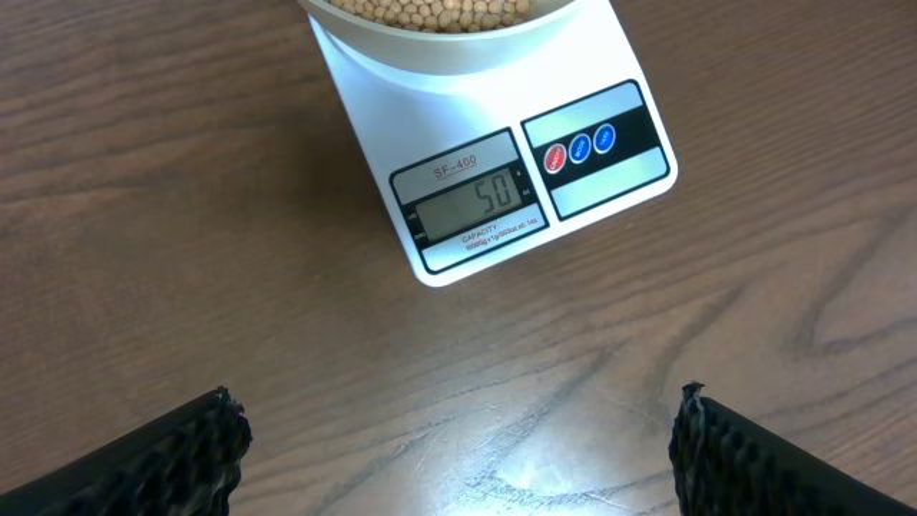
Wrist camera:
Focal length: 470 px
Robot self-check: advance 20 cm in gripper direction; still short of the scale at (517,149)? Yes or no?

No.

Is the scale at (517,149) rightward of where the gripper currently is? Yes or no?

Yes.

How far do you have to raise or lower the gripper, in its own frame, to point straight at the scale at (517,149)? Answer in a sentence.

In the end effector frame, the vertical misalignment between the approach axis and the scale at (517,149) is 1.8 cm up.

